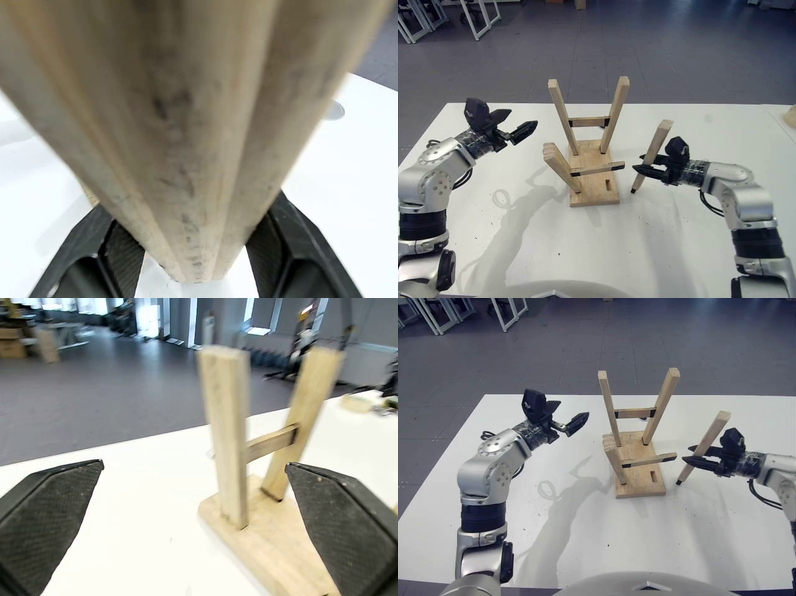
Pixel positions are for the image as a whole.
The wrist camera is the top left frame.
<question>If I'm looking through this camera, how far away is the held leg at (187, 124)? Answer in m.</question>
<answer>About 0.033 m from the camera.</answer>
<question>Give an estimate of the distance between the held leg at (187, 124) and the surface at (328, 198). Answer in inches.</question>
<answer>Close to 9.0 in.</answer>
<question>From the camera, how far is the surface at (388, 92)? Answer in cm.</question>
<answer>I'd say 31.5 cm.</answer>
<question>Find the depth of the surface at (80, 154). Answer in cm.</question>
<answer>I'd say 4.0 cm.</answer>
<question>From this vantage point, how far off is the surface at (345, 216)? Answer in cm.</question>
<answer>Its depth is about 19.3 cm.</answer>
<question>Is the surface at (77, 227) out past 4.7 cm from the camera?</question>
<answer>Yep</answer>
